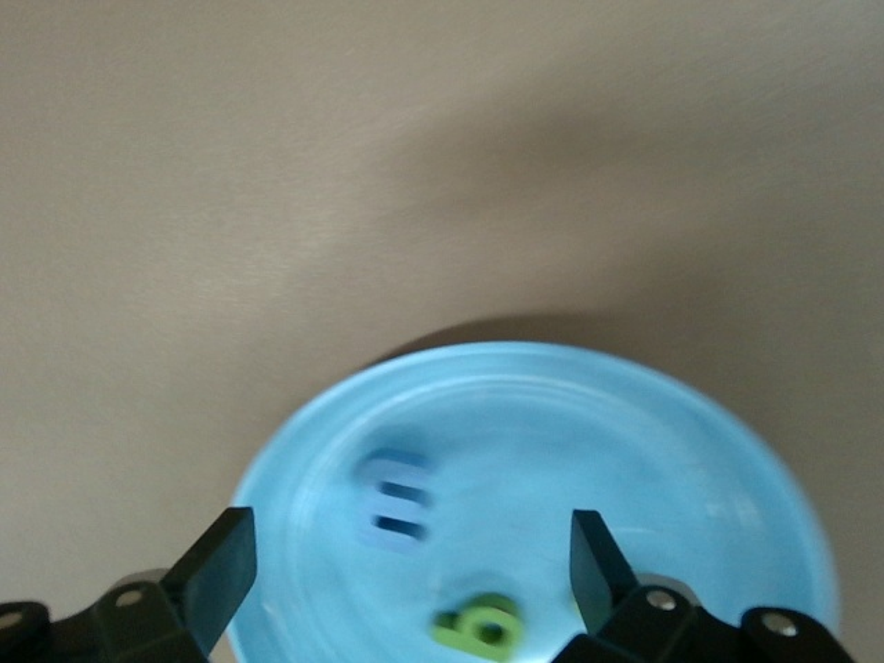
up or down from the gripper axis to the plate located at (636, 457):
up
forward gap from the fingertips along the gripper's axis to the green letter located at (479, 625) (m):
0.030
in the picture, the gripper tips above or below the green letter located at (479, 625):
above
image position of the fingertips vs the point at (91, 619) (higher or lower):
higher
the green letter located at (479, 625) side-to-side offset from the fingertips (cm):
2.3 right
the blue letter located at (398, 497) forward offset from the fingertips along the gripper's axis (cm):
2.4
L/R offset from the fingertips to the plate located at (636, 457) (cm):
7.4 right
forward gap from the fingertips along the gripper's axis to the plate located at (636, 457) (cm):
1.7
